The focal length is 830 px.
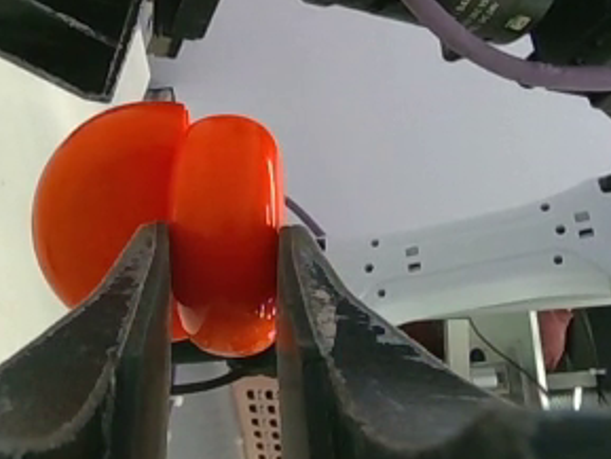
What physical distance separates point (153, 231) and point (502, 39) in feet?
0.57

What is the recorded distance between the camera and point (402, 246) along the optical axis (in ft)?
1.79

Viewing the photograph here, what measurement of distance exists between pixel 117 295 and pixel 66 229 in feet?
0.16

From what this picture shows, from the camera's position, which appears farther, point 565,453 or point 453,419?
point 453,419

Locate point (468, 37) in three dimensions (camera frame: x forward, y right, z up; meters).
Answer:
(0.246, 0.049, 0.058)

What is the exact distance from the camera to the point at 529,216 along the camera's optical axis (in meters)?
0.52

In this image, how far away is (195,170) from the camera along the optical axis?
0.14 meters

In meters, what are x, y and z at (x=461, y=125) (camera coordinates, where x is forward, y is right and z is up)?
(0.840, 0.157, 0.106)

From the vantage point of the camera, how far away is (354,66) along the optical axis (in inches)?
31.81

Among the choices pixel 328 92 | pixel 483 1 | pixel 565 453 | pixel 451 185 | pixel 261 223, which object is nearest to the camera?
pixel 565 453

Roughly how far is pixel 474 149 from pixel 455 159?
0.02 m

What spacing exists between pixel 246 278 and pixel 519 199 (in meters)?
0.79

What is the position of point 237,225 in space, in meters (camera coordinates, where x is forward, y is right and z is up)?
(0.140, -0.011, 0.001)

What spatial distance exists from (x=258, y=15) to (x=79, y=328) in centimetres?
72.0

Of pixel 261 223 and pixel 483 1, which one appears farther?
pixel 483 1

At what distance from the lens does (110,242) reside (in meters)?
0.15

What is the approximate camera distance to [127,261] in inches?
4.75

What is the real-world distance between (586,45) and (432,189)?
61.8 centimetres

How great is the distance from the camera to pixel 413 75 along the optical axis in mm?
811

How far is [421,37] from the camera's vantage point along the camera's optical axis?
78.6 cm

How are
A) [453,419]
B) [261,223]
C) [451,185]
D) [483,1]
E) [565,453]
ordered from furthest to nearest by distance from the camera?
1. [451,185]
2. [483,1]
3. [261,223]
4. [453,419]
5. [565,453]

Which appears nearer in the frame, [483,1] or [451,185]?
[483,1]

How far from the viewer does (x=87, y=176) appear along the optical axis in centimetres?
15.0
